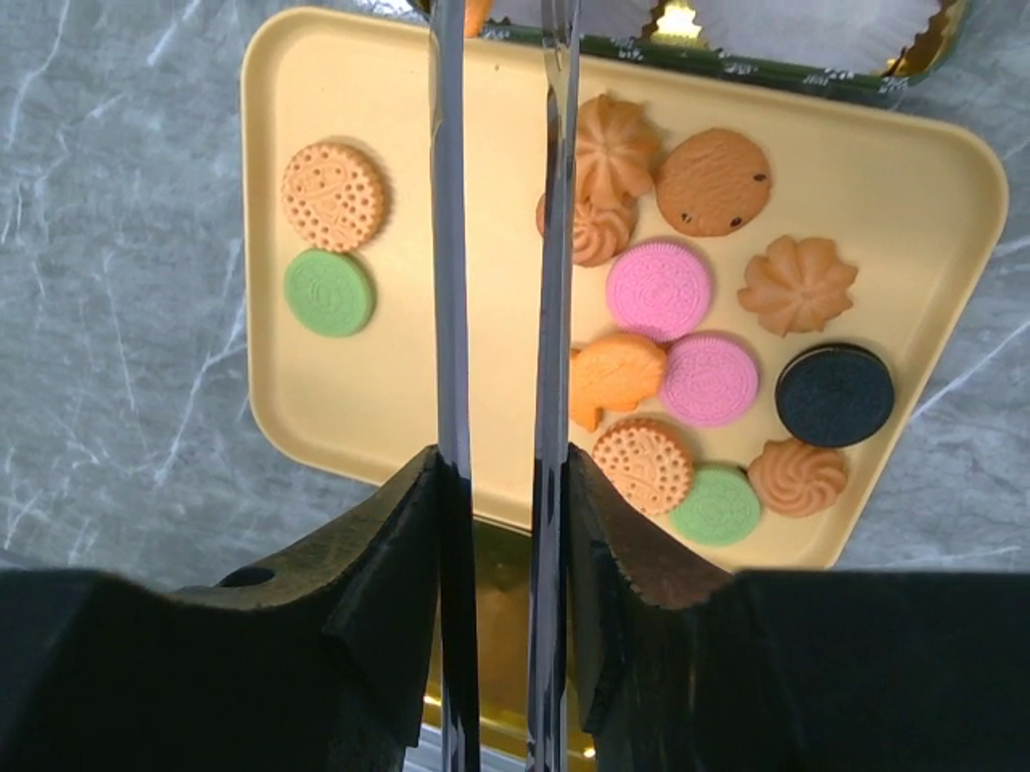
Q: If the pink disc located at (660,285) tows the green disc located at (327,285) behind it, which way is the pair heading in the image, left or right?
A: Right
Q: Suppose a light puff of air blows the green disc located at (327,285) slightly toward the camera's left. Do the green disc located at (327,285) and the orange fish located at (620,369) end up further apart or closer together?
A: Further apart
